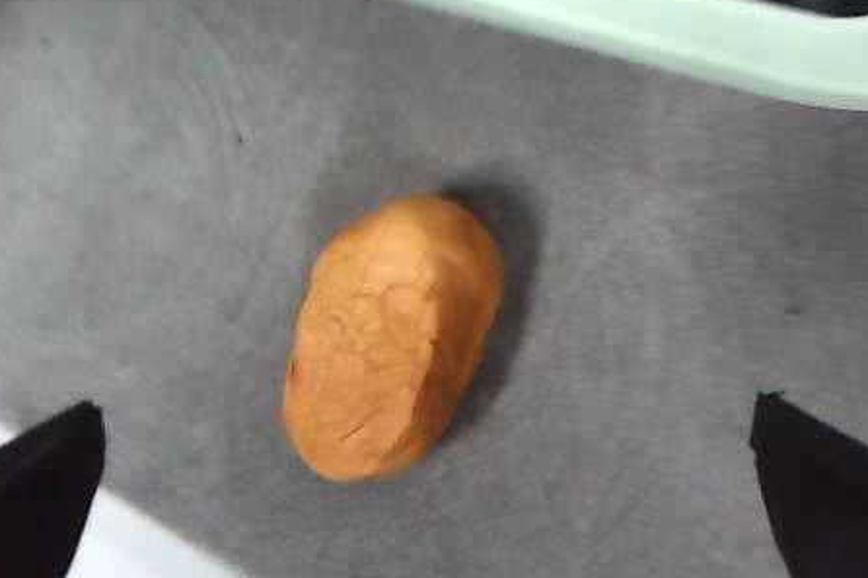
Compute the distance between the fingertips and the potato at pixel (394, 333). Roughly is fine. 5 inches
